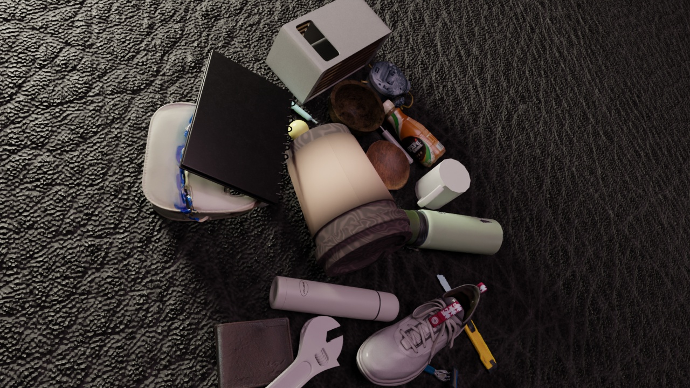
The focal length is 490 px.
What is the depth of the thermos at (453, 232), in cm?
98.1
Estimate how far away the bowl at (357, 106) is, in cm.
101.6
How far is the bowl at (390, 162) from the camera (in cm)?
101.4
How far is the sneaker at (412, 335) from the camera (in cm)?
82.9
